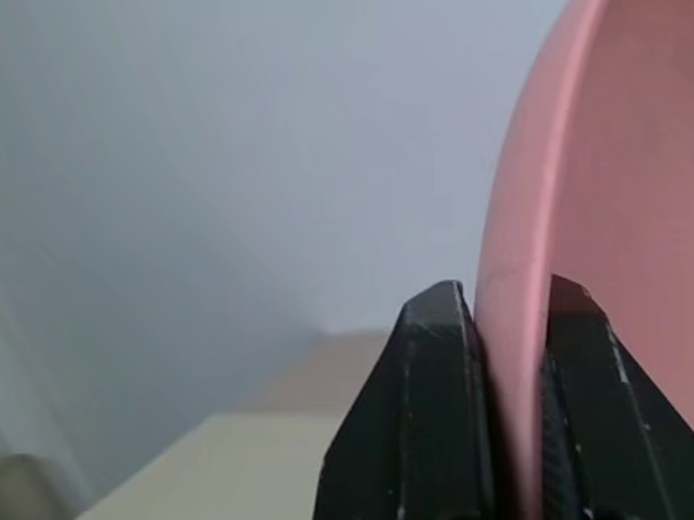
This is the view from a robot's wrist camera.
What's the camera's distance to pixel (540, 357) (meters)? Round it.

about 0.07 meters

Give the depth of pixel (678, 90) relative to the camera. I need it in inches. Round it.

about 6 inches

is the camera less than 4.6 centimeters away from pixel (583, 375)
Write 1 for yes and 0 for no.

0

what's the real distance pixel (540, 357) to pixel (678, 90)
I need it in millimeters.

about 102 millimeters

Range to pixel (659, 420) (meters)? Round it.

about 0.06 meters

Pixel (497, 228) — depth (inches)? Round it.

about 3 inches

